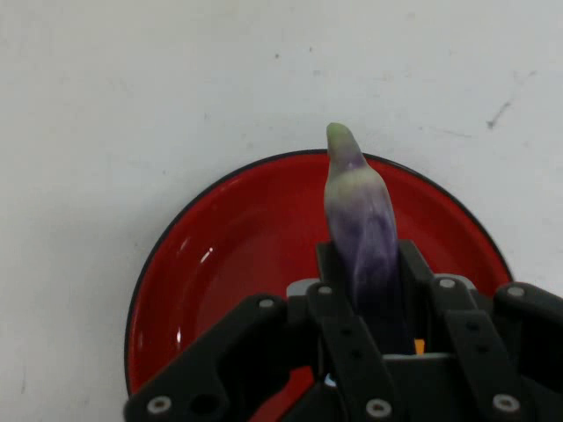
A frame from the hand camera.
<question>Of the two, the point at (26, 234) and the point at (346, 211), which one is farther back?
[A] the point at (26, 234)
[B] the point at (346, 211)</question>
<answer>[A] the point at (26, 234)</answer>
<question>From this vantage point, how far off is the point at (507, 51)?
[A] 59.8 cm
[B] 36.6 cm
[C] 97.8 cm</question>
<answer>[B] 36.6 cm</answer>
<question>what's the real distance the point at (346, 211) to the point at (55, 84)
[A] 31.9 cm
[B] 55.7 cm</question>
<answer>[A] 31.9 cm</answer>
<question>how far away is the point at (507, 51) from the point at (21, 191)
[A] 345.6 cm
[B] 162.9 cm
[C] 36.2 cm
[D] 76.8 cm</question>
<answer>[C] 36.2 cm</answer>
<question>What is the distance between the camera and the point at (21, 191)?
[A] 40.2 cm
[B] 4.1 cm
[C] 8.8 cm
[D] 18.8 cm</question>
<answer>[A] 40.2 cm</answer>
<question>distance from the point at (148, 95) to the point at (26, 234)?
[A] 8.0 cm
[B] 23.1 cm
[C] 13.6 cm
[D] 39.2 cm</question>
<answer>[C] 13.6 cm</answer>
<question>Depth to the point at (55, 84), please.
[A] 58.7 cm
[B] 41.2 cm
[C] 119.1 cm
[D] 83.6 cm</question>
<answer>[B] 41.2 cm</answer>
